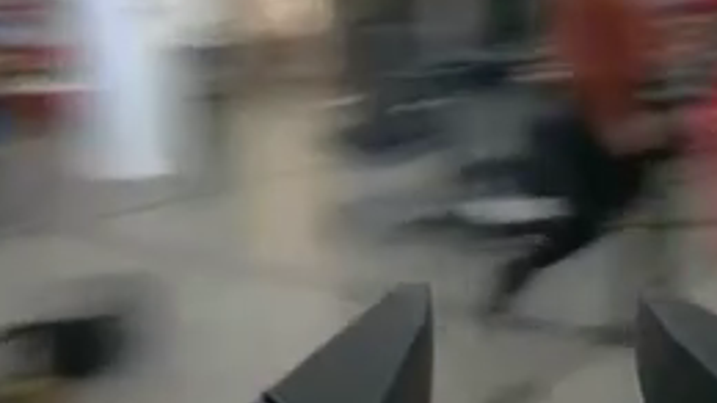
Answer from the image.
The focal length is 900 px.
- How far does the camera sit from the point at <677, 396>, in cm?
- 8.9 centimetres or so.
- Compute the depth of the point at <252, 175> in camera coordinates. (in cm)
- I'd say 529.0 centimetres.
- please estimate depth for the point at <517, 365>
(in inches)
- About 114.7 inches from the camera.
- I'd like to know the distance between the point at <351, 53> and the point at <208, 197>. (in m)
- Approximately 1.220 metres.
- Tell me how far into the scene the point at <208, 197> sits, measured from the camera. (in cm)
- 544.6 centimetres.
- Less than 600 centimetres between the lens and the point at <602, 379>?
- Yes
